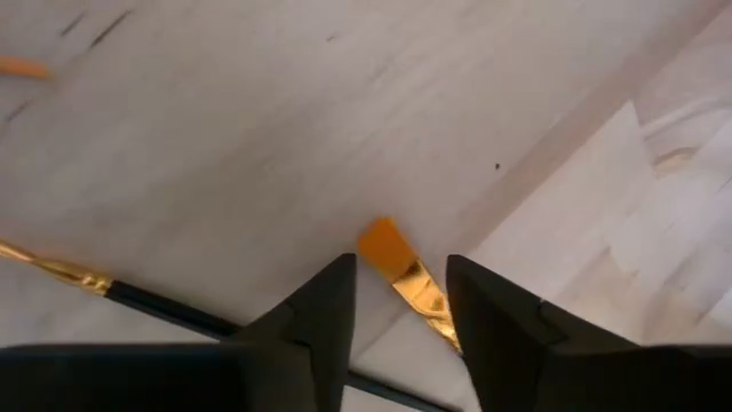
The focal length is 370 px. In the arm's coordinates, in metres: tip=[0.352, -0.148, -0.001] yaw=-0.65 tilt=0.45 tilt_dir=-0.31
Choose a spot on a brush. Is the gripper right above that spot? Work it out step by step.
Brush: at (403, 274)
Spot straight below the gripper: (397, 269)
Offset right in the image: about 0.001 m
Offset up in the image: about -0.002 m
Image right, in the arm's axes = (cos(yaw), sin(yaw)) = (cos(-0.65), sin(-0.65)) = (0.796, -0.605)
Image up, in the arm's axes = (-sin(yaw), cos(yaw)) = (0.605, 0.796)
Move = offset right * image right + offset up * image up = 0.001 * (0.796, -0.605) + (-0.002) * (0.605, 0.796) = (0.000, -0.002) m
Goal = tip + move = (0.352, -0.148) + (0.000, -0.002) = (0.352, -0.150) m
Distance to move = sqrt(0.000^2 + (-0.002)^2) = 0.002 m
Lined up (within 0.02 m)? 0.002 < 0.02, so yes
